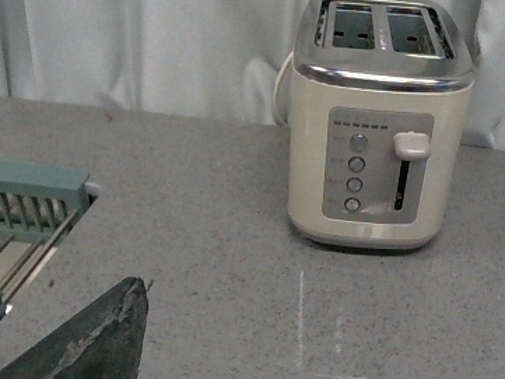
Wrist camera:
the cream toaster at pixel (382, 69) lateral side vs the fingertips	Right.
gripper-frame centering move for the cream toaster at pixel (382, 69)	Right 0.04 metres, down 0.07 metres.
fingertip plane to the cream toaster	0.35 metres.
